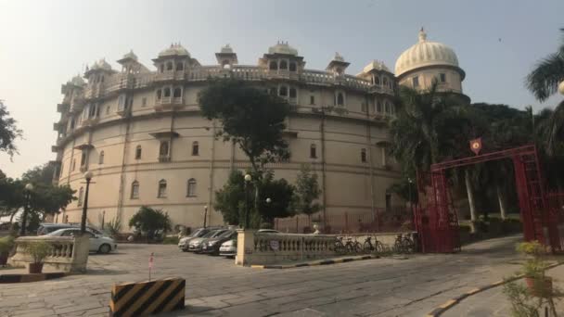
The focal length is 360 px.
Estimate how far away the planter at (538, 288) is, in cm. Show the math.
Edges: (527, 287), (552, 287)
True size ≈ 31.1 cm
Size in the image = 552 - 527 = 25 px
Distance from the camera = focal length × true size / size in the image = 360 × 31.1 / 25 = 447.8 cm
